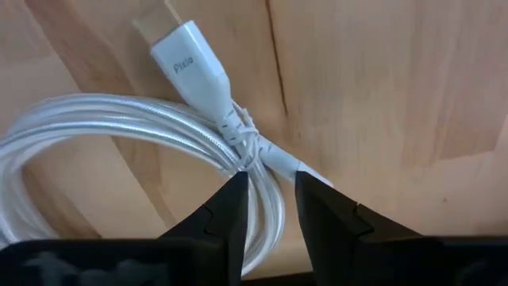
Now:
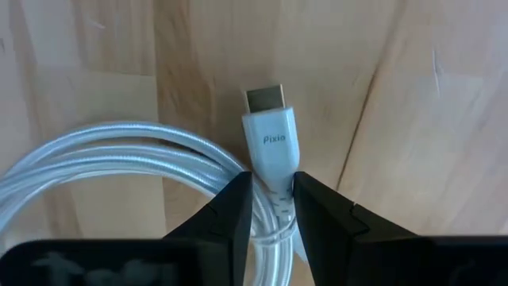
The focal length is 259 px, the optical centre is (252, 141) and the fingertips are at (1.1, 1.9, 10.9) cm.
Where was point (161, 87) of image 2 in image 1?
[66, 60]
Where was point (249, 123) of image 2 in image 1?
[154, 56]
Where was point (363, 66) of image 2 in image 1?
out of view
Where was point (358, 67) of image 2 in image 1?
out of view
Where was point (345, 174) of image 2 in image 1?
[286, 93]
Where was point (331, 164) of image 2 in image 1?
[266, 84]
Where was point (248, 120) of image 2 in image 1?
[152, 53]
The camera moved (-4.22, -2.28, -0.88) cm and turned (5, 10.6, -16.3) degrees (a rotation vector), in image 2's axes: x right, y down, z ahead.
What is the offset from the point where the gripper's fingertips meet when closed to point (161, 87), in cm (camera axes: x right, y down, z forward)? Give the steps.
Same point in image 1: (66, 60)
Lens distortion: small
Corrected for the turn = (66, 60) rotated by (-5, -10.6, 16.3) degrees = (24, 12)
Shift in x = 24 - 161 = -137 px
Pixels from centre = 24 - 252 = -228 px
Depth = (focal length × move right - pixels from centre × move ahead) / shift = (259 × (-4.22) - (-228) × (-0.88)) / (-137) = (-1092.98 - 200.64) / (-137) = -1293.62 / (-137) = 9.4 cm
Right of the camera = (x - centre x) × depth / focal length = (161 - 252) × 9.4 / 259 = -3.3 cm
Down from the camera = (y - centre y) × depth / focal length = (87 - 141) × 9.4 / 259 = -2.0 cm
Offset = (right, down, depth) - fingertips = (-3.3, -2.0, 9.4) - (1.1, 1.9, 10.9) = (-4.4, -3.9, -1.5) cm
Between the fingers? no
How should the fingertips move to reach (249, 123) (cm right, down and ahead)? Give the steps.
Same point in image 1: (154, 56)
Lens distortion: small
Corrected for the turn = (154, 56) rotated by (-5, -10.6, 16.3) degrees = (126, 42)
Shift in x = 126 - 249 = -123 px
Pixels from centre = 126 - 252 = -126 px
Depth = (focal length × move right - pixels from centre × move ahead) / shift = (259 × (-4.22) - (-126) × (-0.88)) / (-123) = (-1092.98 - 110.88) / (-123) = -1203.86 / (-123) = 9.8 cm
Right of the camera = (x - centre x) × depth / focal length = (249 - 252) × 9.8 / 259 = -0.1 cm
Down from the camera = (y - centre y) × depth / focal length = (123 - 141) × 9.8 / 259 = -0.7 cm
Offset = (right, down, depth) - fingertips = (-0.1, -0.7, 9.8) - (1.1, 1.9, 10.9) = (-1.2, -2.6, -1.1) cm
Between the fingers? no
